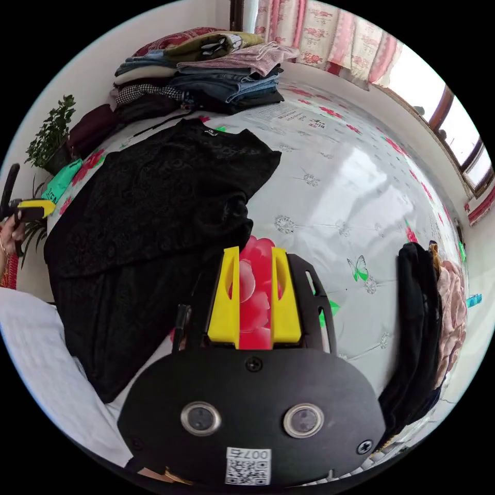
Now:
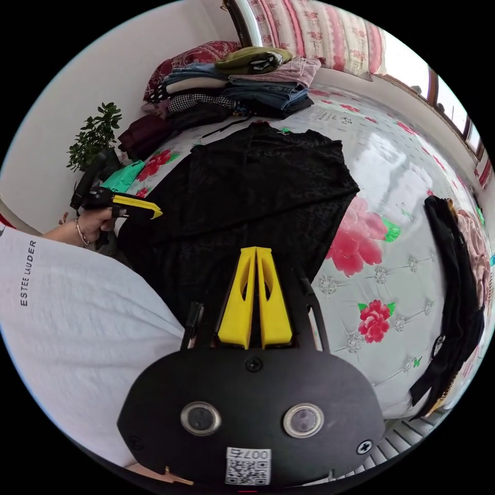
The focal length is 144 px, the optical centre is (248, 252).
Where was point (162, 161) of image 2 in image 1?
[93, 162]
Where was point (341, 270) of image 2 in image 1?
hidden
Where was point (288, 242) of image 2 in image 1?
[137, 311]
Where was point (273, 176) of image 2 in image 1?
[154, 204]
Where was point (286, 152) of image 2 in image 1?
[193, 163]
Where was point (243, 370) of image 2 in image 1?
on the gripper
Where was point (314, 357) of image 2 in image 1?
on the gripper
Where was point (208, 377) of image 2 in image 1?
on the gripper
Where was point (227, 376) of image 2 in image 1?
on the gripper
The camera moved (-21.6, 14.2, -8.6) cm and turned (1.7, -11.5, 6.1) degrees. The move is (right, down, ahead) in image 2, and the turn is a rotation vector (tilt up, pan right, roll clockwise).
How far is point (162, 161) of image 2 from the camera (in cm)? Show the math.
In image 1: (93, 162)
Lens distortion: too large to triangulate
Depth ≈ 55.2 cm
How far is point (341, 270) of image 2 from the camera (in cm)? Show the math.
In image 1: hidden, so can't triangulate
Depth ≈ 26.1 cm
